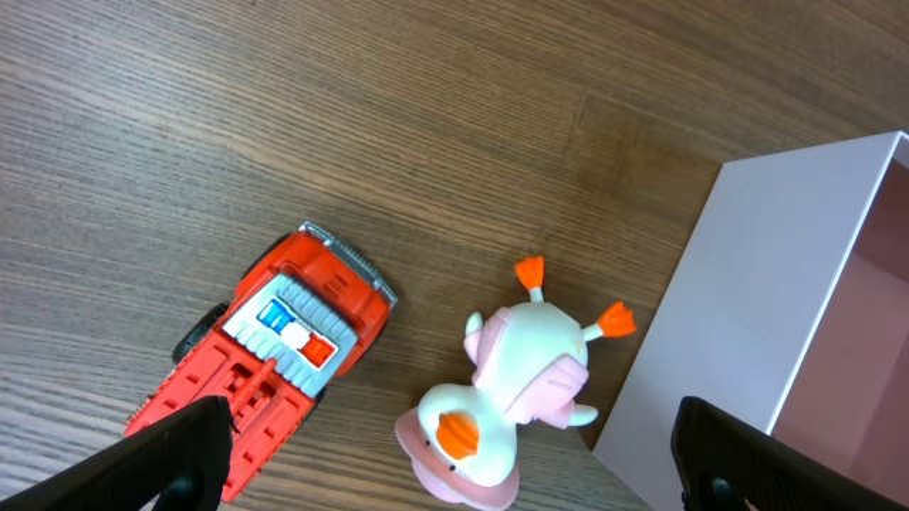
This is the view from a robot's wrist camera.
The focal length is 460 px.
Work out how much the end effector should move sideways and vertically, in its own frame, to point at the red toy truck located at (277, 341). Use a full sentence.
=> In the end effector's frame, pointing the fingers straight at the red toy truck located at (277, 341) calls for a shift of 6.1 centimeters to the left and 2.5 centimeters down.
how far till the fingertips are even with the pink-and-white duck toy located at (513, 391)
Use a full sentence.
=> The fingertips would draw even with the pink-and-white duck toy located at (513, 391) after a forward move of 8.9 centimeters.
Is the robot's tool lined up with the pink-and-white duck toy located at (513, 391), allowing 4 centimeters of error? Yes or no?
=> No
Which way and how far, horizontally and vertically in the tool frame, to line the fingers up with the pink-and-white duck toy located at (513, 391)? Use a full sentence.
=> To line the gripper up with the pink-and-white duck toy located at (513, 391) in its own frame, it should move 2.7 centimeters to the right and 7.3 centimeters down.
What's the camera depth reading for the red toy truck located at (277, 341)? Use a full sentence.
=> Seen from the camera, the red toy truck located at (277, 341) lies at a depth of 16.0 centimeters.
